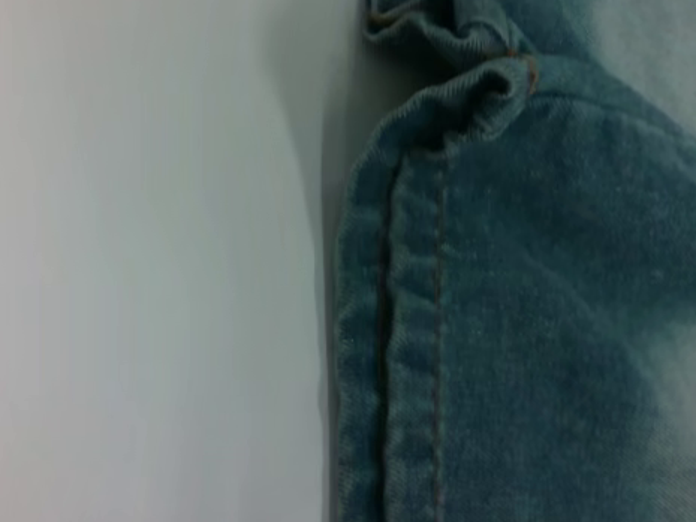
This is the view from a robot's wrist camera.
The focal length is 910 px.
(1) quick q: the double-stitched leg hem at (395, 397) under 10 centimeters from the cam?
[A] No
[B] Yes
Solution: [A] No
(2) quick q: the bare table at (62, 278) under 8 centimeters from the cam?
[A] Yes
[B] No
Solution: [B] No
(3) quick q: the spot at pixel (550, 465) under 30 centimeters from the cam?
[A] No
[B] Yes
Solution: [B] Yes
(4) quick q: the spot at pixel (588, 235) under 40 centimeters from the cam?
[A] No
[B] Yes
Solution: [B] Yes
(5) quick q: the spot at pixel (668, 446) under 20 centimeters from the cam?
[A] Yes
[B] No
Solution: [B] No
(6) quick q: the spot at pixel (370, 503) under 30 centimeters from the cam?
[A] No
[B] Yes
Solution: [B] Yes
